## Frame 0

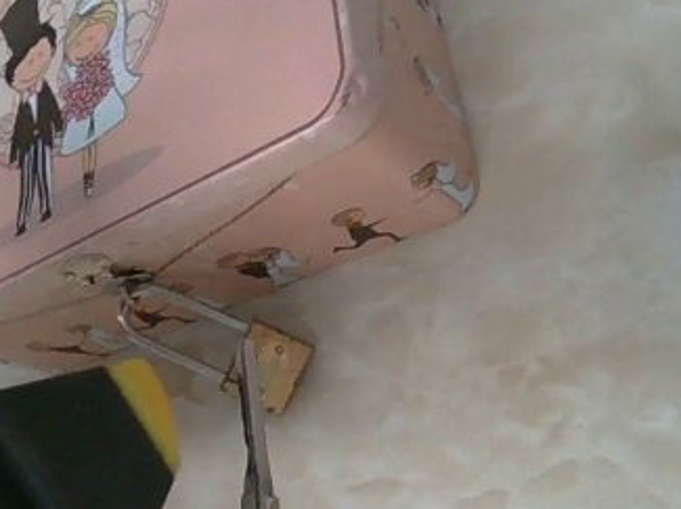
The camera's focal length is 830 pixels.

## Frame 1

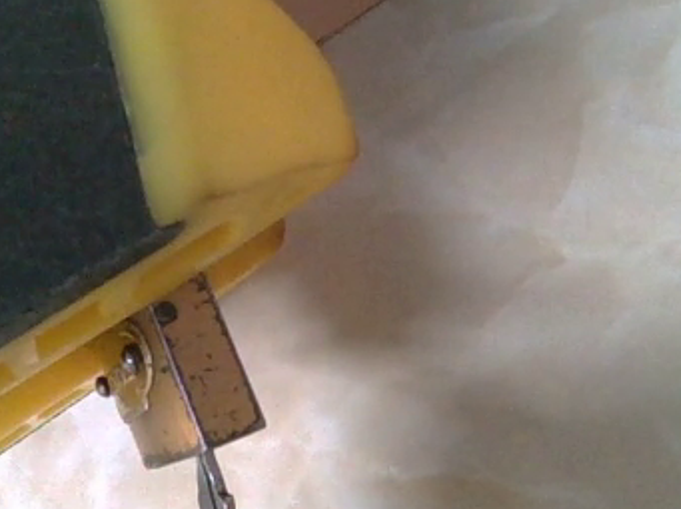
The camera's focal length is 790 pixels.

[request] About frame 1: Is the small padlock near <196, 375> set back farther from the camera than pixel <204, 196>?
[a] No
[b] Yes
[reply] [b] Yes
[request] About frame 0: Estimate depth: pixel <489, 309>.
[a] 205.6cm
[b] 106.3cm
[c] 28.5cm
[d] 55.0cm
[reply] [c] 28.5cm
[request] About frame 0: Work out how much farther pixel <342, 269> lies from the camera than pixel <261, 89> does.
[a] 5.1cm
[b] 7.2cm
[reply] [b] 7.2cm
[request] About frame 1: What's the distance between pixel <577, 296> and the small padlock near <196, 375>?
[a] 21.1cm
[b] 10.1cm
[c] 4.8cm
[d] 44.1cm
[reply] [c] 4.8cm
